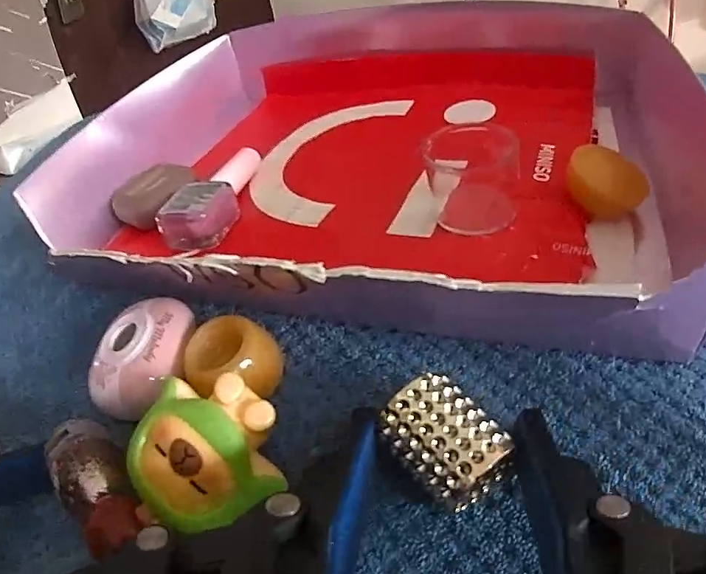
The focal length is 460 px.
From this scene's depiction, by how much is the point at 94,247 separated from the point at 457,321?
23.0cm

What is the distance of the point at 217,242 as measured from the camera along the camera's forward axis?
0.222 meters

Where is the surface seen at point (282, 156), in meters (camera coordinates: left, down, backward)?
(0.046, -0.082, -0.277)

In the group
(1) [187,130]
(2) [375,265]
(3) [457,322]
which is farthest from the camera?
(1) [187,130]

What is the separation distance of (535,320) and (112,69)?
1040mm

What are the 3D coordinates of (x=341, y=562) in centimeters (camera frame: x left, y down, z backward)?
(0.4, 4.9, -7.1)

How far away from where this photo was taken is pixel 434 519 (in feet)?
0.363

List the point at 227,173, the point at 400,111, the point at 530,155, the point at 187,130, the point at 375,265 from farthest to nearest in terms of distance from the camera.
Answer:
the point at 187,130, the point at 400,111, the point at 227,173, the point at 530,155, the point at 375,265

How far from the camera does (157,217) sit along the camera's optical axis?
0.710ft

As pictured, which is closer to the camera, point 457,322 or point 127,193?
point 457,322

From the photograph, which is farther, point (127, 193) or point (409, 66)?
point (409, 66)

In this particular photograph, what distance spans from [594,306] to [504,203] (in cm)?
9.8

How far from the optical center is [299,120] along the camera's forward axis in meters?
0.312

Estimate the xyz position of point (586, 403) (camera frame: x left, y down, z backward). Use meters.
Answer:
(-0.070, 0.035, -0.121)

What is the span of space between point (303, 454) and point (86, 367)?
0.127 metres

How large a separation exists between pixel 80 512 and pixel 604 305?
6.80 inches

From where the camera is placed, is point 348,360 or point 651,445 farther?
point 348,360

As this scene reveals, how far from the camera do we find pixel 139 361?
0.149 metres

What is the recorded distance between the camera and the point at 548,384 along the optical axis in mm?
129

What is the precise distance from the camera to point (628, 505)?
0.066 m

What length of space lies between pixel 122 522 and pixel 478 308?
0.410 feet

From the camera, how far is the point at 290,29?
310 mm

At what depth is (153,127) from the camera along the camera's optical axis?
0.285 m
